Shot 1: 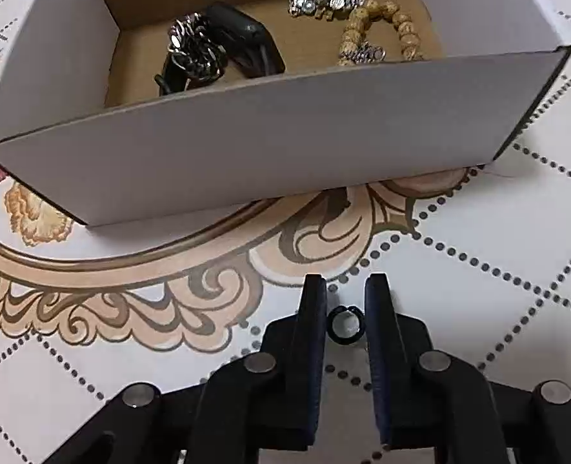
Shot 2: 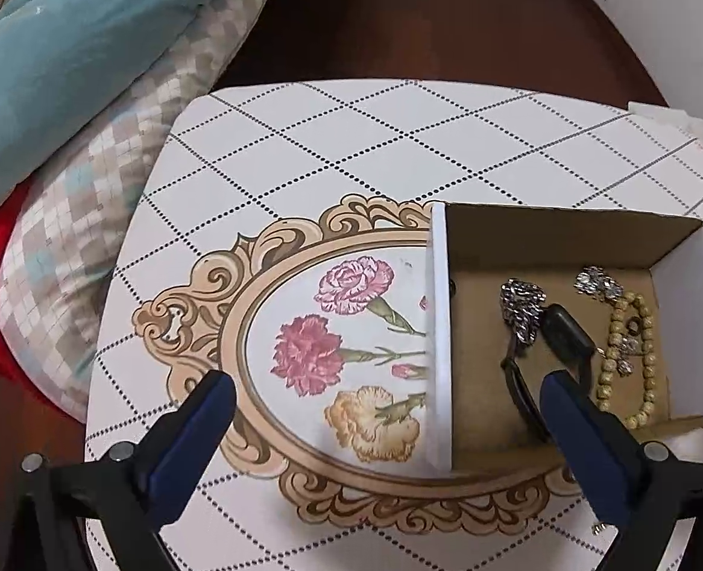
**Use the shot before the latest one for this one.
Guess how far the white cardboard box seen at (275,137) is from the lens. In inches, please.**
About 4.3in.

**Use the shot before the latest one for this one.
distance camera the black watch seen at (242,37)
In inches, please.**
The black watch seen at (242,37) sits about 5.3in away.

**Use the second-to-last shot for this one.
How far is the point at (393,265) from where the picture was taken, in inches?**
That's 5.4in.

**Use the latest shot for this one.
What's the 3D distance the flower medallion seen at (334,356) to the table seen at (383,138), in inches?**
They're about 6.5in apart.

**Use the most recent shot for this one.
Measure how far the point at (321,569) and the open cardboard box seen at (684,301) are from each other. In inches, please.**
Roughly 11.0in in a straight line.

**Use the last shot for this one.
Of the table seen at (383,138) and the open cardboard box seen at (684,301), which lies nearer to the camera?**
the open cardboard box

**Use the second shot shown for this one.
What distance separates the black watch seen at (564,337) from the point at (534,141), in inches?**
6.7in or so.

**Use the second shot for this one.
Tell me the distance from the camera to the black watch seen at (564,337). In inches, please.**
About 6.9in from the camera.

